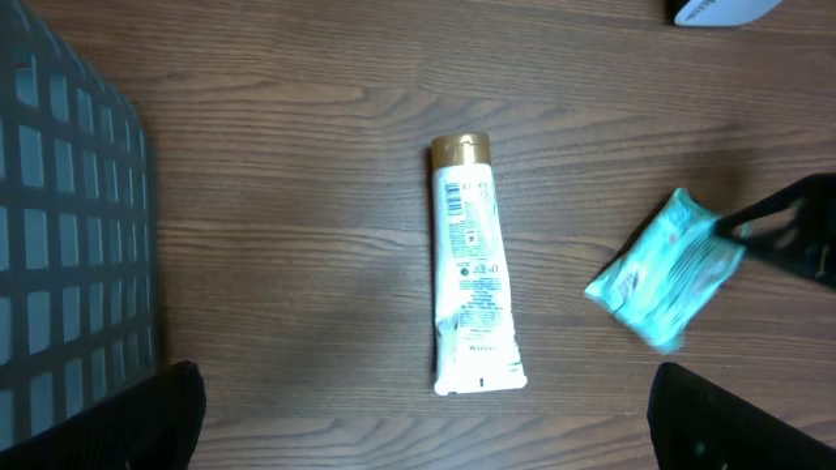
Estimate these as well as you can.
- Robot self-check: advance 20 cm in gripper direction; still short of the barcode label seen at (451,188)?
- Yes.
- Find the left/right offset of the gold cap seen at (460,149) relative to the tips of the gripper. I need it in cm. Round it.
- Right: 3 cm.
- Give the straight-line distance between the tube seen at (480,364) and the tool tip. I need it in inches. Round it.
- Approx. 10 in.
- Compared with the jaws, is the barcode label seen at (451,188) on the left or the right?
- Right.
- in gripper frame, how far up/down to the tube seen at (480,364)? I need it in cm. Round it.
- Down: 17 cm.
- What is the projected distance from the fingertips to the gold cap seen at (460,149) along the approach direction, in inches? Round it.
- Approx. 10 in.
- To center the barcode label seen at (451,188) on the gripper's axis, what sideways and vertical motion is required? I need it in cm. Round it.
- Right: 3 cm and down: 4 cm.
